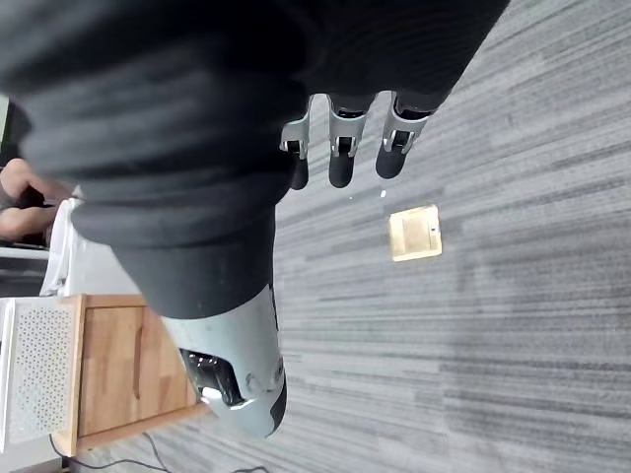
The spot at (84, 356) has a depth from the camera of 867 millimeters.
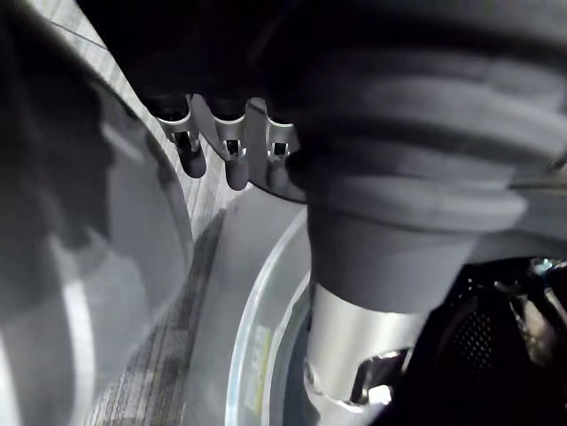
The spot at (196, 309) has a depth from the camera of 520 millimeters.
